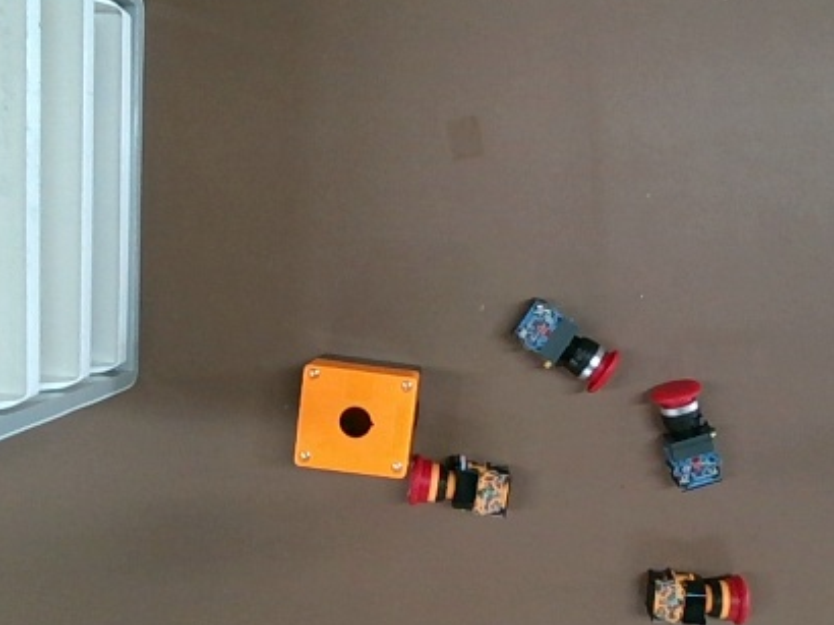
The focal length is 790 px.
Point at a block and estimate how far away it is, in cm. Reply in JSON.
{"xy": [354, 404], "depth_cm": 53.8}
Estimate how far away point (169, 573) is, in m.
0.61
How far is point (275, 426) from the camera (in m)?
0.60
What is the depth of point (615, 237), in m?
0.59
